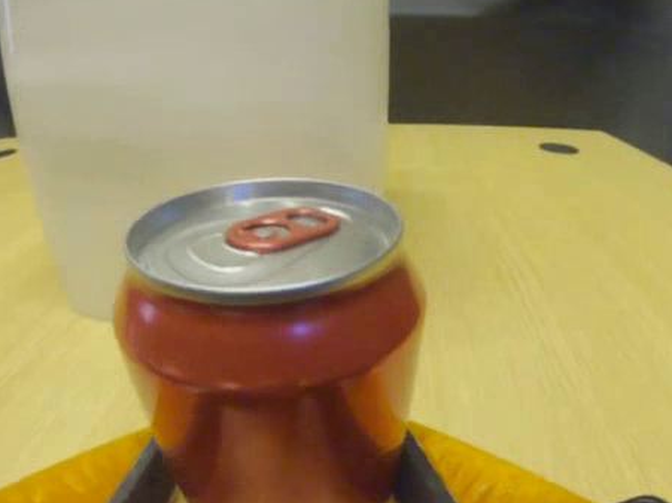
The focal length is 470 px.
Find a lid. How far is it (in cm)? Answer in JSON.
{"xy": [264, 240], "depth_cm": 9.3}
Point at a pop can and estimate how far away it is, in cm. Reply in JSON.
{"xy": [271, 299], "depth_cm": 7.7}
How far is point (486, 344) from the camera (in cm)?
20.6
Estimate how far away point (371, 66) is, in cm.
19.6
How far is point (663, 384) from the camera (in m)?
0.151
